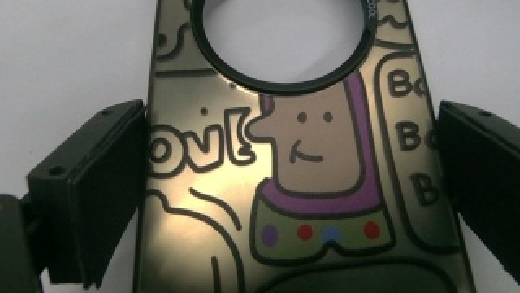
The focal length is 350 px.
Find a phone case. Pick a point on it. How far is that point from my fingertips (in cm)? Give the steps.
Where the fingertips would meet: at (282, 122), depth ≈ 11.4 cm
Phone case: at (298, 205), depth ≈ 8.0 cm
Forward = object depth - fingertip depth = 8.0 - 11.4 = -3.4 cm
Right of the fingertips ≈ 0.1 cm
Down from the fingertips ≈ 1.7 cm
Distance = √(forward² + right² + down²) = √((-3.4)² + 0.1² + 1.7²) = 3.8 cm
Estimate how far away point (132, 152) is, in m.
0.08
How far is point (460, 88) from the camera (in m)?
0.11
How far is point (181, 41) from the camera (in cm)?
9.4
